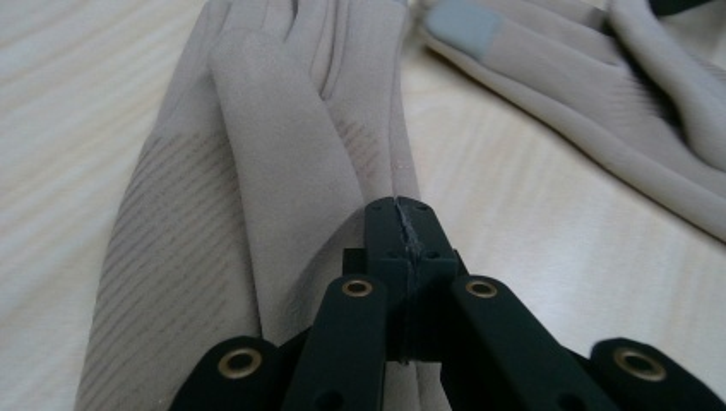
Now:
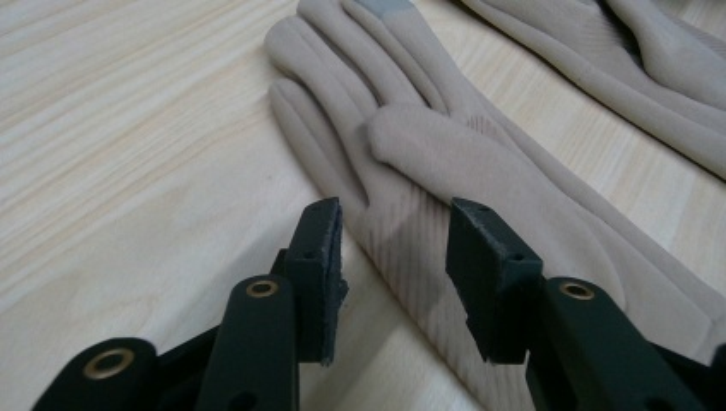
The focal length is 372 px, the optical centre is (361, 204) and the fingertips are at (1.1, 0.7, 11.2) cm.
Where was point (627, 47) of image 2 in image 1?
[666, 118]
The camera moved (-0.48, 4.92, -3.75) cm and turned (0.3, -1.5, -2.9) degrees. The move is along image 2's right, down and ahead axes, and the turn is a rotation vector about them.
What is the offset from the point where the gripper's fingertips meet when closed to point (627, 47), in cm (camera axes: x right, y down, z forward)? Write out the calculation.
Match in image 1: (666, 118)
Lens distortion: small
With the camera's turn undone = (666, 118) rotated by (-0.3, 1.5, 2.9) degrees = (686, 134)
Parallax in y = 134 − 47 = 87 px
Pixels from centre = 134 − 204 = -70 px
Depth = (focal length × move down − pixels from centre × move ahead) ÷ parallax = (372 × 4.92 − (-70) × (-3.75)) ÷ 87 = (1830.24 − 262.5) ÷ 87 = 1567.74 ÷ 87 = 18.0 cm
Right of the camera ≈ 13.0 cm
Down from the camera ≈ -7.7 cm
Offset = (right, down, depth) − fingertips = (13.0, -7.7, 18.0) − (1.1, 0.7, 11.2) = (11.9, -8.4, 6.8) cm
If I closed now, would that point be between the fingertips? no
